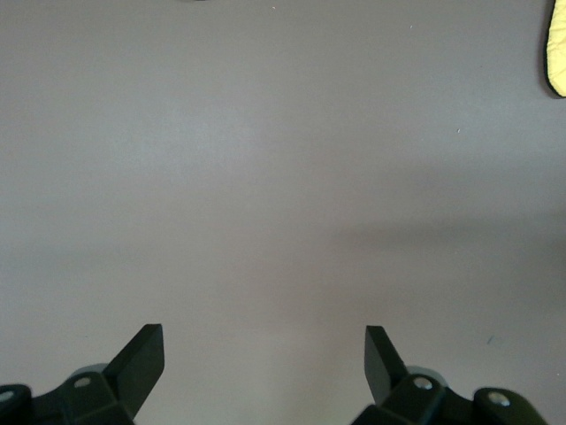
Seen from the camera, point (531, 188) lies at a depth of 22.2 in.
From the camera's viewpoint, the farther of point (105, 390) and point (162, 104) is point (162, 104).
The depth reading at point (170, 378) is 26.4 in.
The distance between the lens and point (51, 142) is 23.8 in.
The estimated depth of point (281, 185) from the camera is 23.2 in.
